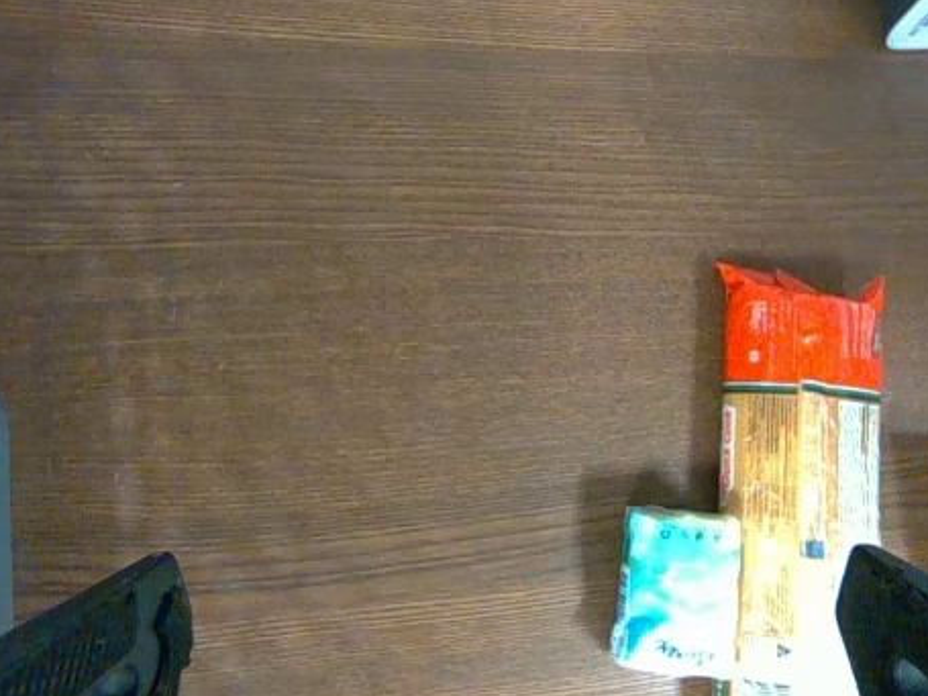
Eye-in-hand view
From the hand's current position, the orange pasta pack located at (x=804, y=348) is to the right.
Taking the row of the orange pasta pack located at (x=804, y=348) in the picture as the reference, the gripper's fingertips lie below it.
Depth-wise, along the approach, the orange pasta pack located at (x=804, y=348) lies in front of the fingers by 229 mm.
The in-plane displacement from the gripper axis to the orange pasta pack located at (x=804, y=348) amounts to 144 mm to the right and 72 mm down.
